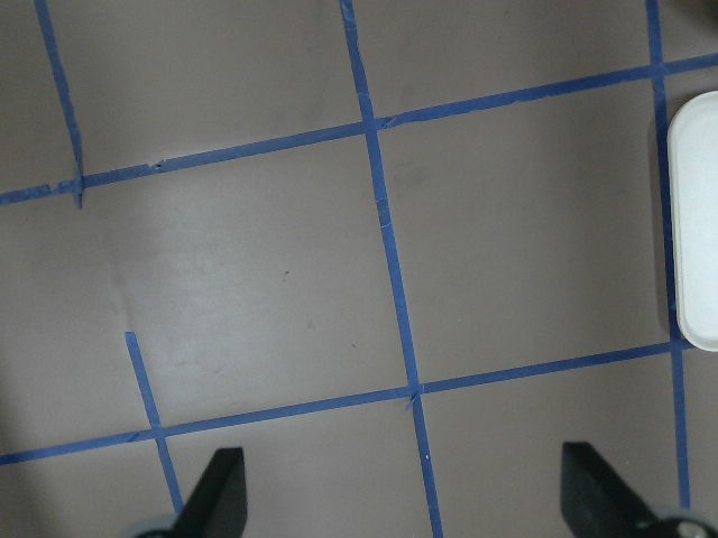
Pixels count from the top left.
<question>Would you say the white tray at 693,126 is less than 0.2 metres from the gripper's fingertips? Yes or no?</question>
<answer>no</answer>
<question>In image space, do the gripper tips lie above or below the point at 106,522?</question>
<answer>above</answer>
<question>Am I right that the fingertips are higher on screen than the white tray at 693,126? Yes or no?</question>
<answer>no</answer>
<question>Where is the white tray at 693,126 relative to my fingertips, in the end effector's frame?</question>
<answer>0.262 metres right, 0.145 metres up, 0.288 metres forward</answer>
